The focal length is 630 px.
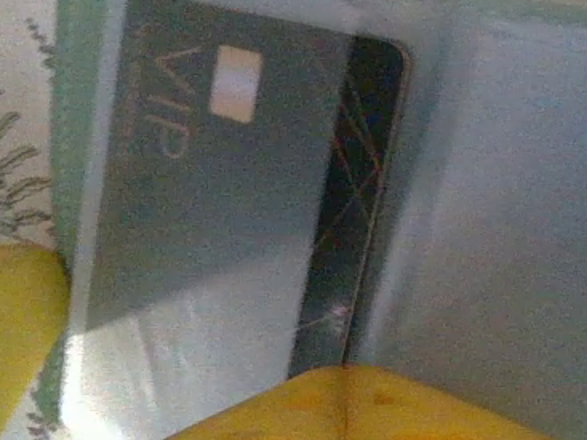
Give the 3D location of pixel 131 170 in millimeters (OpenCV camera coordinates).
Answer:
(-30, -9, 118)

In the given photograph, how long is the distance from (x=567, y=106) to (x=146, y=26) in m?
0.074

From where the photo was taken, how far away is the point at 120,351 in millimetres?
127

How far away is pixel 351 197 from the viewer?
0.095 meters

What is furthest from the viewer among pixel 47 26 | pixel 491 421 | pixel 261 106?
pixel 47 26

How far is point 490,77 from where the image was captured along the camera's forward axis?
0.081 metres

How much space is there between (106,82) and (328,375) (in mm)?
70

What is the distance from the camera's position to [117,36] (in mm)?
117

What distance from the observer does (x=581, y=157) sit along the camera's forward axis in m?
0.077

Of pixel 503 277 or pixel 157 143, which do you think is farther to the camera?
pixel 157 143

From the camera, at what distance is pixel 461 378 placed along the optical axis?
0.092 meters

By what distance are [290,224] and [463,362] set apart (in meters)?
0.033

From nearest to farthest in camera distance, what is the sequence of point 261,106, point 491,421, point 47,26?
point 491,421 < point 261,106 < point 47,26

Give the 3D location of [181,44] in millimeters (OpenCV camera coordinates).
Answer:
(-19, -30, 107)

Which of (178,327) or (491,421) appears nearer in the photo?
(491,421)

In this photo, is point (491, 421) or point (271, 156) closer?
point (491, 421)

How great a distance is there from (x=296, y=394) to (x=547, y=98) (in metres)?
0.050

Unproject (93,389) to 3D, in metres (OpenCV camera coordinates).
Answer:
(-0.040, 0.034, 0.133)

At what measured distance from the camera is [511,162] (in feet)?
0.267

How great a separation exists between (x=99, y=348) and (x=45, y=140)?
0.155 feet

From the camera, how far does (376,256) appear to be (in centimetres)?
9.5

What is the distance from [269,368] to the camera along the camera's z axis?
0.109 meters

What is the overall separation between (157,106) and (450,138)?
0.054 meters
